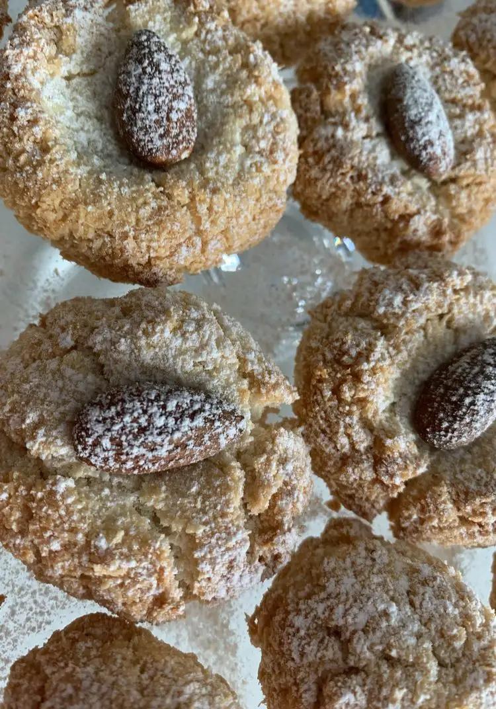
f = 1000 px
Operator: How far from the camera would you say the whole almond located at (154, 427) is? A rough figure will do. Reply in plain English.
Robot: The camera sees the whole almond located at (154, 427) at a depth of 14cm.
